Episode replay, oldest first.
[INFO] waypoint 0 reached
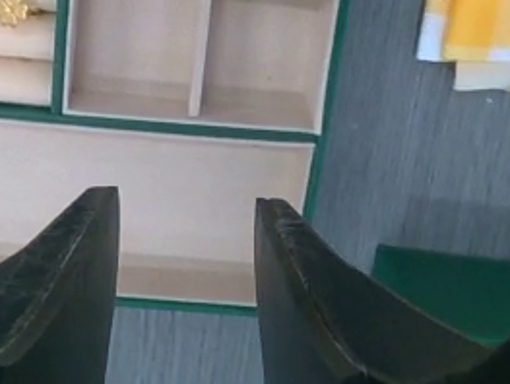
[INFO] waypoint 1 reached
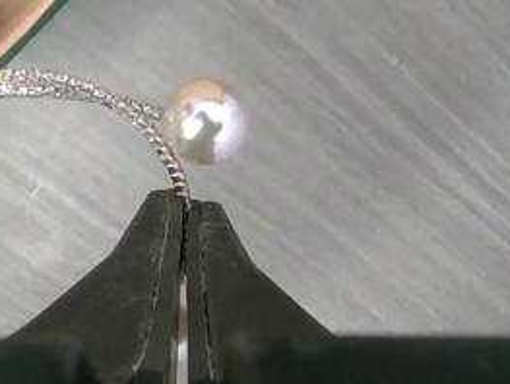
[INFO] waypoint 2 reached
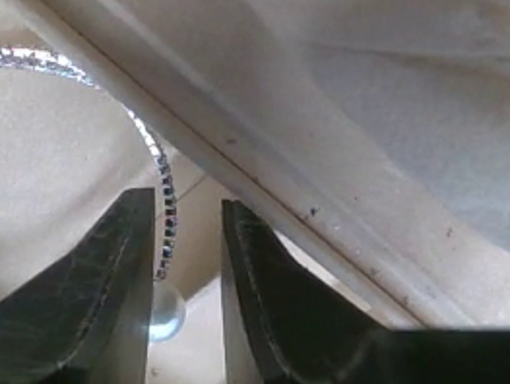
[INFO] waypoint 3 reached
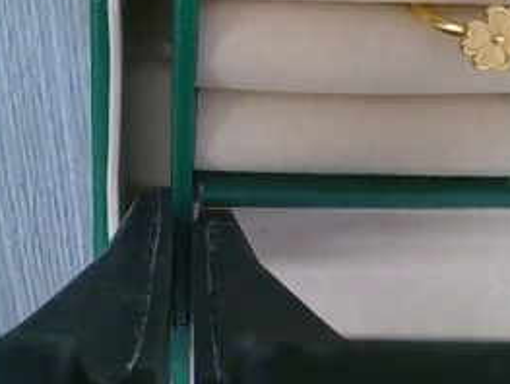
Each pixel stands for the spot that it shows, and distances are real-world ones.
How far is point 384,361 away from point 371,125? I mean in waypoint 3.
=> 4 inches.
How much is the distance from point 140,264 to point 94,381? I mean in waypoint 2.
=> 2 inches.
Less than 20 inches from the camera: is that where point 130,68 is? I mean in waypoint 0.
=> Yes.
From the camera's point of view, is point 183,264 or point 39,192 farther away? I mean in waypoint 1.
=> Point 39,192.
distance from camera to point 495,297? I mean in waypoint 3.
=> 7 inches.
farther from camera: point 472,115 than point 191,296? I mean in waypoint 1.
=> Yes.
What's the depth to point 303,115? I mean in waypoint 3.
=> 5 inches.
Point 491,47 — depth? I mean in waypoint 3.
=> 5 inches.
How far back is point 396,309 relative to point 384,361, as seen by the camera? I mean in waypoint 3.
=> 6 inches.
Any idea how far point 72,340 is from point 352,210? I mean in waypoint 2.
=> 2 inches.
